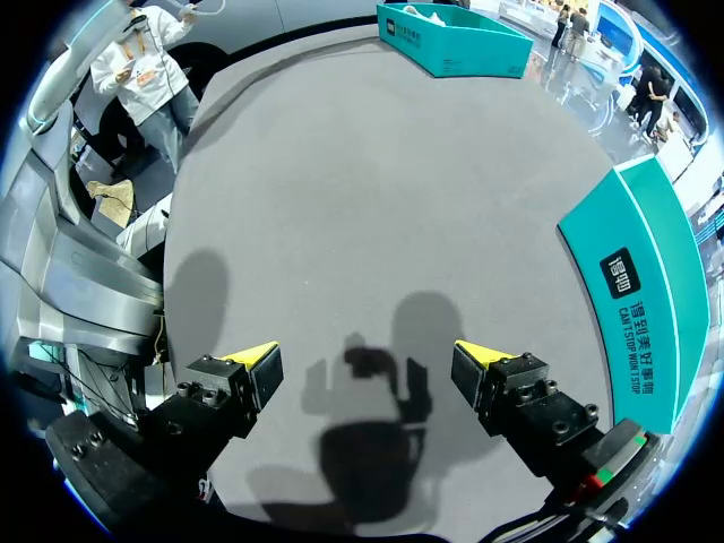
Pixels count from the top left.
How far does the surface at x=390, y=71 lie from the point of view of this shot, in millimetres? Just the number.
432
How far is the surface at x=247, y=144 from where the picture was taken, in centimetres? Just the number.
37.8
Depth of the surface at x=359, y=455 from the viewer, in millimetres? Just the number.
199
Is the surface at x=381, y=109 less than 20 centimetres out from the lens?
no
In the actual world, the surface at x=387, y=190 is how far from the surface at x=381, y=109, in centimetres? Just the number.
19.5
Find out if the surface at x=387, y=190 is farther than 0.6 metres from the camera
no
